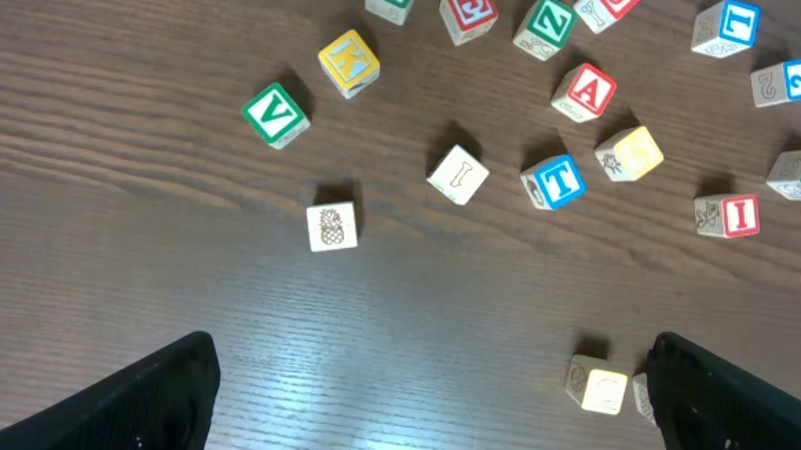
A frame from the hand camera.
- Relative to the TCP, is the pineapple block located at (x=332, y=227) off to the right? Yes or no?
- no
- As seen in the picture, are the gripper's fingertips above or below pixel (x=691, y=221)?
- below
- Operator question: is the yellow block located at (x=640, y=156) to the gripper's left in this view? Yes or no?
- no
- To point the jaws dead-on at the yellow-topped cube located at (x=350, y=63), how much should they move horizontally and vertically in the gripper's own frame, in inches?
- left 2.0 inches, then up 1.0 inches
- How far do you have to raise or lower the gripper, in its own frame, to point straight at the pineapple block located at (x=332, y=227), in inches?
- down 2.8 inches
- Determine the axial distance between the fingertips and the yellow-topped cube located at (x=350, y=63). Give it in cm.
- about 23.3 centimetres
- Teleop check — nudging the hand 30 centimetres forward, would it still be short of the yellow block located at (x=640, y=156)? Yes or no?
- no
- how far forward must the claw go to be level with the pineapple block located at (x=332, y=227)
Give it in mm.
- about 186 millimetres
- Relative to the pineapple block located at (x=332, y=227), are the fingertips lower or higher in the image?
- lower
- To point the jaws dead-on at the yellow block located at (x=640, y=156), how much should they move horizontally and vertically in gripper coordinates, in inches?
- right 6.0 inches, then down 1.6 inches
